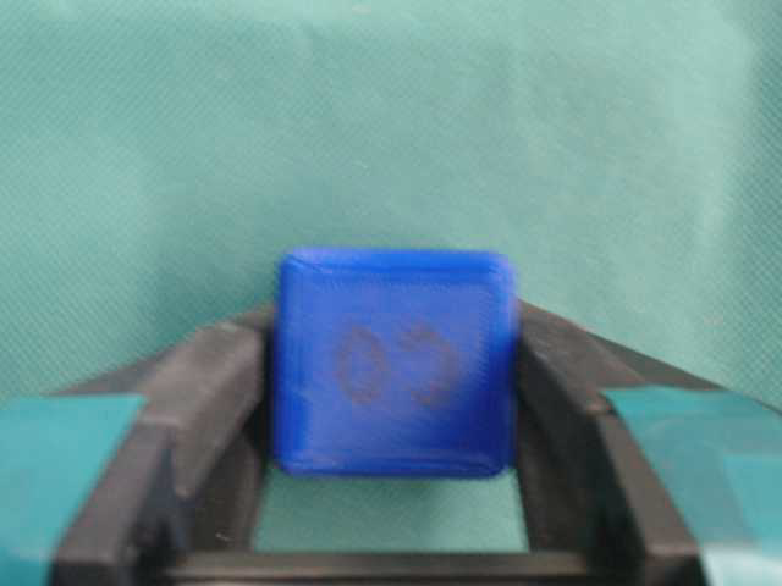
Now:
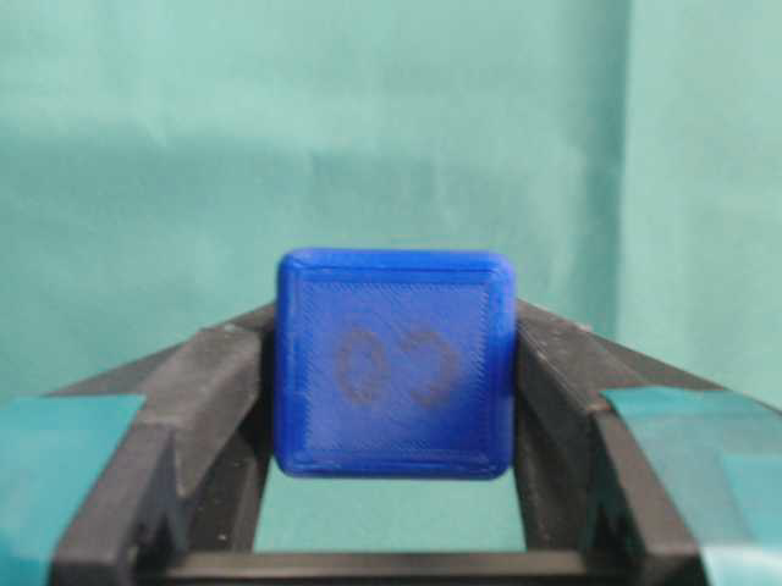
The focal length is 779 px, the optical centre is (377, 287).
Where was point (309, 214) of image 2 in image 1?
[305, 126]
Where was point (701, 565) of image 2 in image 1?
on the gripper
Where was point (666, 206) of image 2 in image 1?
out of view
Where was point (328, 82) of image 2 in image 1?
out of view
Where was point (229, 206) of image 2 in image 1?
[173, 113]
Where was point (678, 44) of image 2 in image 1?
out of view
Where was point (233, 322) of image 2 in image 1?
on the gripper
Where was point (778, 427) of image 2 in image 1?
on the gripper
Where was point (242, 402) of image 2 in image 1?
on the gripper
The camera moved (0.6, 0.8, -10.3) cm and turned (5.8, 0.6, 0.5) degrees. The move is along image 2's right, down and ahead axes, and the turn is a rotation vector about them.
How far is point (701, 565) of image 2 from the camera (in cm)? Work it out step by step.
In image 1: it moves with the camera, so can't triangulate
Depth by eye ~ 8.0 cm
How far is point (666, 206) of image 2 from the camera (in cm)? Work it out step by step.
In image 1: out of view, so can't triangulate
Depth by eye ~ 27.5 cm
